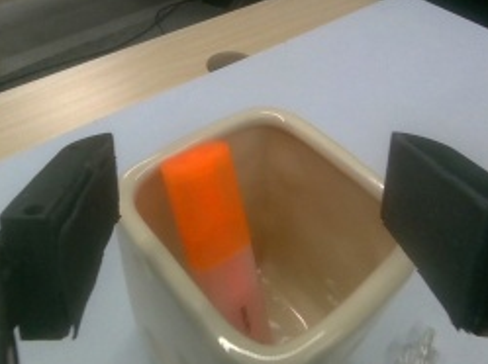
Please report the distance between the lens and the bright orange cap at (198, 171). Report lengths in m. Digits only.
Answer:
0.142
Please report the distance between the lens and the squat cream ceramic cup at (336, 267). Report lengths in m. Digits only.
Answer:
0.182
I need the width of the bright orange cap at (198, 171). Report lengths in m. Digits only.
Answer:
0.024
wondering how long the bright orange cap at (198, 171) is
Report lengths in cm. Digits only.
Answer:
4.2
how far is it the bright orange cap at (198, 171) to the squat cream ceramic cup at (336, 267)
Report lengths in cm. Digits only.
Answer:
8.3
